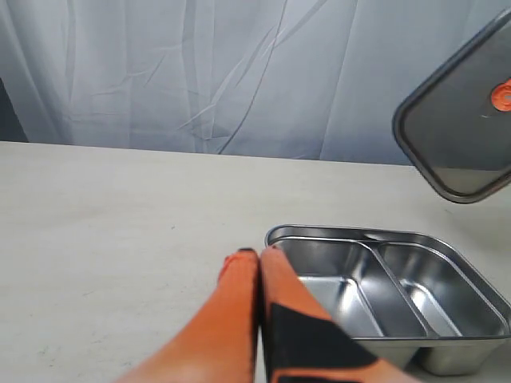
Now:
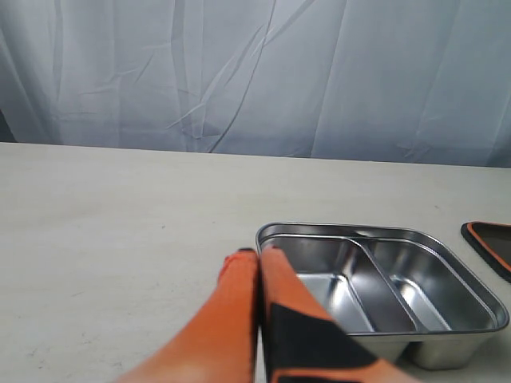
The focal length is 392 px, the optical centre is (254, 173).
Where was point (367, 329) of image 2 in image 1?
[377, 334]
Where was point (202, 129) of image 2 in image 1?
[211, 131]
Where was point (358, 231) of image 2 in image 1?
[367, 235]
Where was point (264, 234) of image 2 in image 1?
[273, 236]
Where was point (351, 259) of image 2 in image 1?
[361, 263]
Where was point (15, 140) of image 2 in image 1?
[27, 140]
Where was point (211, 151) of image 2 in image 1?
[220, 152]
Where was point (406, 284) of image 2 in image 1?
[415, 288]
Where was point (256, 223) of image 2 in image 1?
[265, 226]
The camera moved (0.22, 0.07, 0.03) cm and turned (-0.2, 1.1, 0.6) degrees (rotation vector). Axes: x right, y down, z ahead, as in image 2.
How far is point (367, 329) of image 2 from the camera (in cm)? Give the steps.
Match in image 1: (377, 334)
Lens distortion: small
With the camera's turn undone = (377, 334) rotated by (0.2, -1.1, -0.6) degrees = (370, 330)
Shift in x = 370 - 367 = 3 px, too small to triangulate
Depth by eye ≈ 39.0 cm
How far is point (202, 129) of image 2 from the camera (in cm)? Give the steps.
Match in image 1: (211, 131)
Lens distortion: small
With the camera's turn undone = (211, 131) rotated by (0.2, -1.1, -0.6) degrees = (203, 130)
Shift in x = 203 - 202 = 1 px, too small to triangulate
Depth by eye ≈ 78.8 cm
